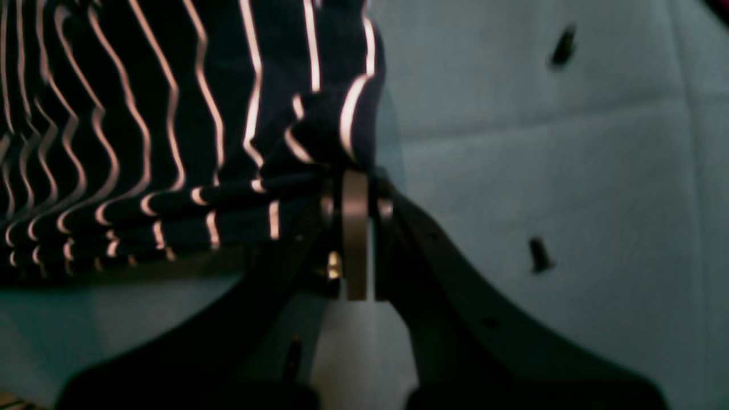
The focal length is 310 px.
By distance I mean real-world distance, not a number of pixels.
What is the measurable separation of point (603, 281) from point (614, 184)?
4.9 centimetres

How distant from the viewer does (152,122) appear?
0.176 metres

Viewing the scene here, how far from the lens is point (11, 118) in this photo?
0.641 ft

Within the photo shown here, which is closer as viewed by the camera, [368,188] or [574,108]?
[368,188]

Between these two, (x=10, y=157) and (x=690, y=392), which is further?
(x=10, y=157)

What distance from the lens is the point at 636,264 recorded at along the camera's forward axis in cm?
15.3

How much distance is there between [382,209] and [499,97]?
4.38 inches

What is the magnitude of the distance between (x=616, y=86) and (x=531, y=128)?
0.145 ft

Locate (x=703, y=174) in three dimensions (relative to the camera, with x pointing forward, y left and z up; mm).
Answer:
(147, -162, 15)

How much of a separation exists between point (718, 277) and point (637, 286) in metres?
0.036

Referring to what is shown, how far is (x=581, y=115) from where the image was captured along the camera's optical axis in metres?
0.157

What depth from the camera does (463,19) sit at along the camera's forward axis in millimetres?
166

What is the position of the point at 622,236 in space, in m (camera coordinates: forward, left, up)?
(0.154, -0.128, -0.015)

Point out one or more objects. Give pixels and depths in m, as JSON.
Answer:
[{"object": "fabric", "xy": [172, 142], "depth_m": 0.175}, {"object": "table", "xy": [541, 142], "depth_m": 0.161}]

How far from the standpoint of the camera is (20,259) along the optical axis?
18.7 centimetres

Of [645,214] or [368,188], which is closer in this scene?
[368,188]

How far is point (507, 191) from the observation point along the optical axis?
16.4cm

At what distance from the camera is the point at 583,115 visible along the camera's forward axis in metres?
0.157
